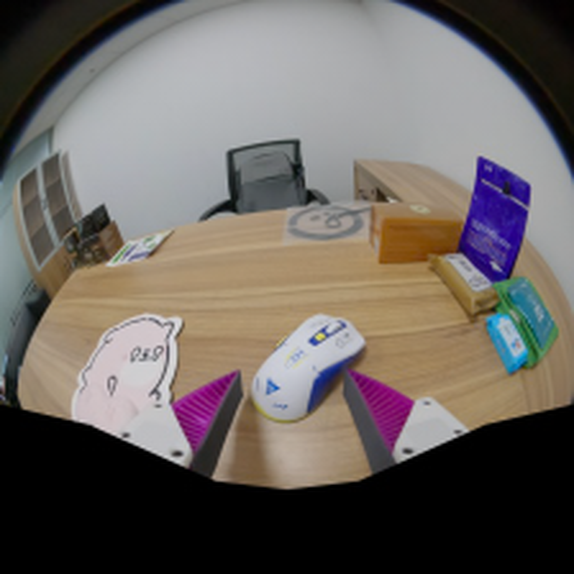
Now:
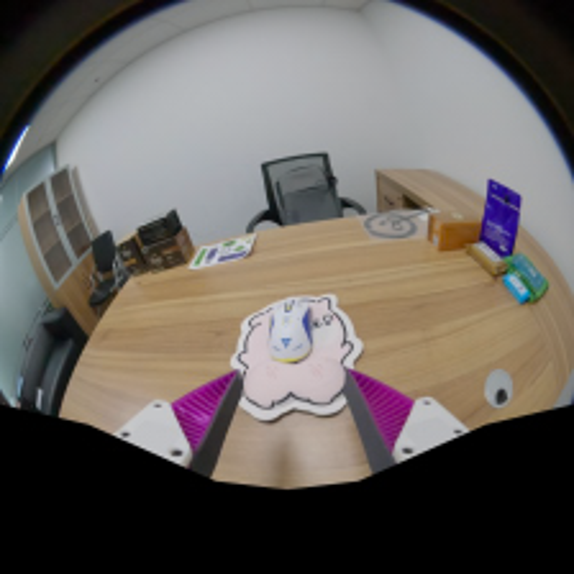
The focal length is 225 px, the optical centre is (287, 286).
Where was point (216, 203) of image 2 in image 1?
[184, 192]
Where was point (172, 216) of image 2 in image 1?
[100, 211]
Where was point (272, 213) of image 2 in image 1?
[233, 204]
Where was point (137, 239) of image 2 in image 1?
[77, 233]
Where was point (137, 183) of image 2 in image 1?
[114, 170]
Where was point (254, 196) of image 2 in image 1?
[222, 185]
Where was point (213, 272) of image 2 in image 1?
[123, 270]
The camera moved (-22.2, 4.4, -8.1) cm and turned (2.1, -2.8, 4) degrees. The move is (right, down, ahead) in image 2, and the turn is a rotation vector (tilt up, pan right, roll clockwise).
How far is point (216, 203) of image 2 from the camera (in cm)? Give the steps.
Same point in image 1: (184, 192)
Lens distortion: too large to triangulate
Estimated depth ≈ 179.0 cm
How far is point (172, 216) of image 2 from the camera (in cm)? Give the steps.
Same point in image 1: (100, 211)
Lens distortion: too large to triangulate
Estimated depth ≈ 62.6 cm
